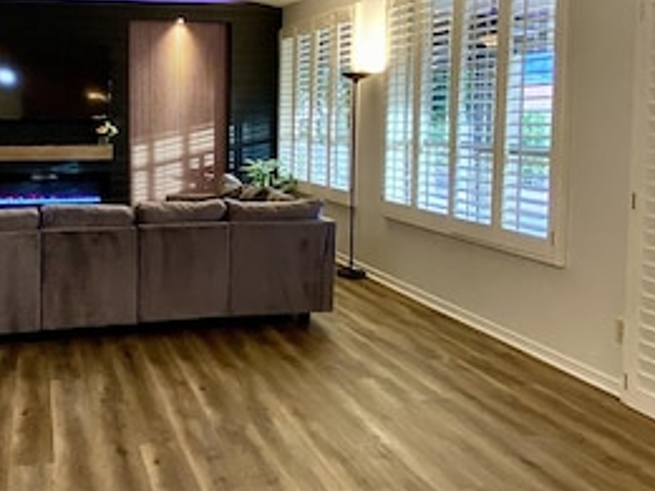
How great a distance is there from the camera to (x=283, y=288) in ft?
15.3

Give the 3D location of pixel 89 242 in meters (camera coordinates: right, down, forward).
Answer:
(-1.47, -0.01, 4.03)

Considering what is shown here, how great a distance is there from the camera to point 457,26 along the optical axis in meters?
4.82

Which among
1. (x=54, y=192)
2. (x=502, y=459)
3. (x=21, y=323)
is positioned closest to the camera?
(x=502, y=459)

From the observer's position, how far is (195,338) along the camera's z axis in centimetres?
437

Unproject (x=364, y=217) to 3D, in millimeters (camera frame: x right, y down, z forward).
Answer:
(261, -277, 6373)

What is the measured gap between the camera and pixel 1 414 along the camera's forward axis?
3.06 metres

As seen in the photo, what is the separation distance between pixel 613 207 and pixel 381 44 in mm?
2541

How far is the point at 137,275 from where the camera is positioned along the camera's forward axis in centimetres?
421

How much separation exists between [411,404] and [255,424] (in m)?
0.84

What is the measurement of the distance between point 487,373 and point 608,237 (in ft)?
3.12

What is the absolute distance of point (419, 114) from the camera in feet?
17.4

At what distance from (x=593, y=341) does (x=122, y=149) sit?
526cm

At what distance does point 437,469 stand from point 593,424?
97 centimetres

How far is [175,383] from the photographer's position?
3628 millimetres

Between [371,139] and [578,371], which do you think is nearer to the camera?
[578,371]

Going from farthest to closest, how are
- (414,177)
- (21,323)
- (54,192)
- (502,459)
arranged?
(54,192) > (414,177) > (21,323) > (502,459)

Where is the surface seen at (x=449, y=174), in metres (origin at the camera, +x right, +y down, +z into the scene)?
(0.77, -0.51, 5.01)

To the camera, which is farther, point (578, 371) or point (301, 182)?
point (301, 182)

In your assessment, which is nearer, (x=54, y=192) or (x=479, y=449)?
(x=479, y=449)

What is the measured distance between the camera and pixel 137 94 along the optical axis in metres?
7.56

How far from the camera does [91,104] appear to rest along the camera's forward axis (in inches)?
288

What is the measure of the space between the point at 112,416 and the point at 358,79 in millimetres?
3942
